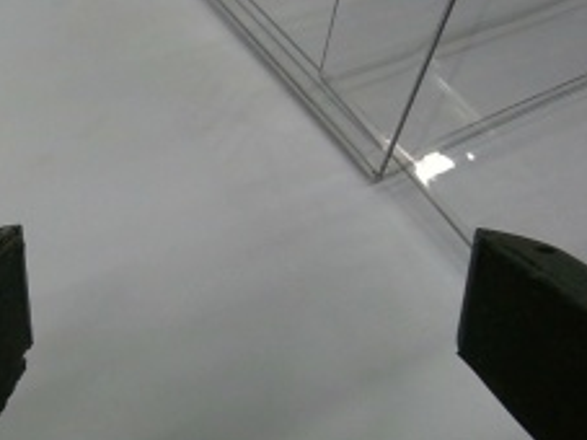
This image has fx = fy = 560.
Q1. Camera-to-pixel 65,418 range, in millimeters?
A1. 126 millimetres

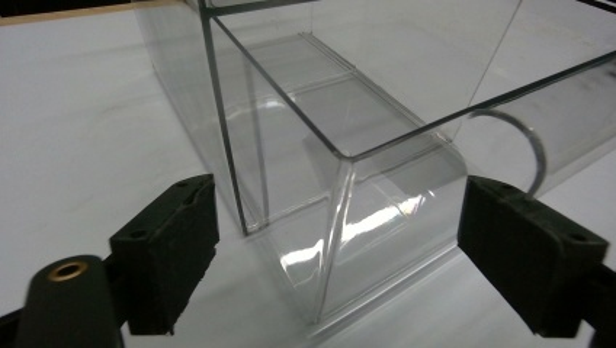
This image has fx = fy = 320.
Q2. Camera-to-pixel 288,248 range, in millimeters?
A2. 160 millimetres

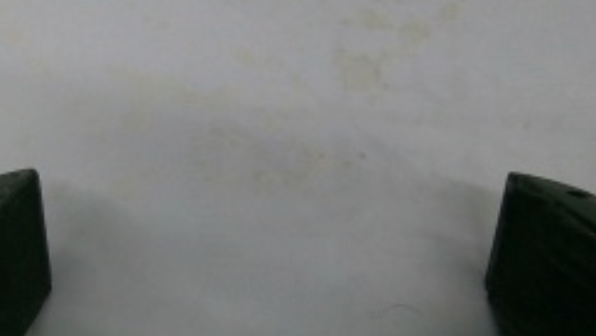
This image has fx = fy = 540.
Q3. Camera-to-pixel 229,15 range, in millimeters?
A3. 136 millimetres

